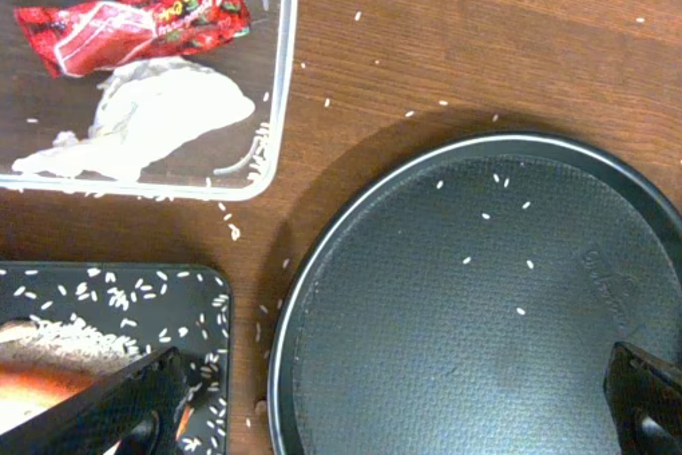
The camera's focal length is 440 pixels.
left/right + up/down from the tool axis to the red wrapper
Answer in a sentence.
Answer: Lining up the fingers on the red wrapper means moving them 17.1 cm left and 6.3 cm up.
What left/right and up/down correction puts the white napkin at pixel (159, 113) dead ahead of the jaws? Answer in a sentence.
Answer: The gripper is lined up with the white napkin once it moves 15.3 cm left and 0.9 cm up.
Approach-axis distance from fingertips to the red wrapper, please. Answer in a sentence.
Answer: The remaining forward travel before the fingers are even with the red wrapper is 23.1 cm.
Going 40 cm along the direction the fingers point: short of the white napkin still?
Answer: no
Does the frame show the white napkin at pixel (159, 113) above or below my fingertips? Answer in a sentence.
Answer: The white napkin at pixel (159, 113) appears above the fingertips in the frame.
